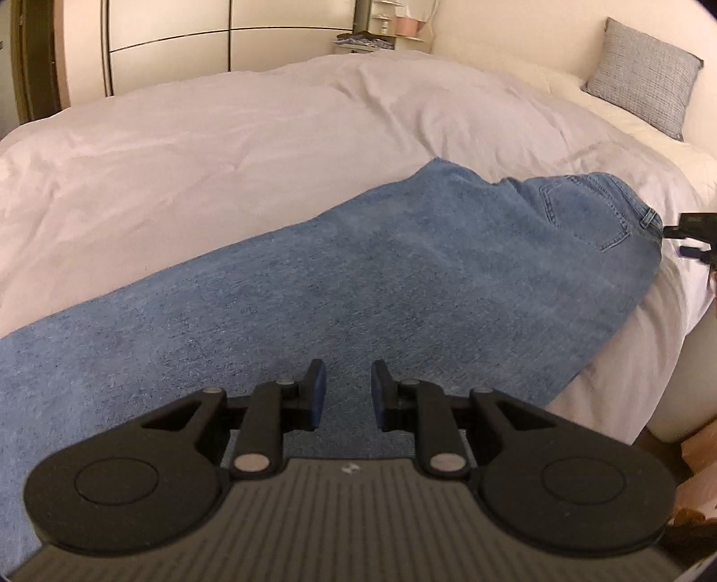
Prompt: Which one is more distant from the lens: the cream headboard at (515, 40) or the back pocket at (587, 215)?
Response: The cream headboard

Prompt: Which one is more distant from the lens: point (405, 44) or point (456, 145)?
Response: Point (405, 44)

Prompt: Which one is more distant from the lens: point (172, 209) or the small shelf at (385, 22)?
Response: The small shelf at (385, 22)

Prompt: Which one is more distant from the lens: point (354, 241) or point (425, 23)?
Response: Point (425, 23)

Prompt: Which one is more distant from the lens: point (559, 73) or point (267, 358)?
Response: Point (559, 73)

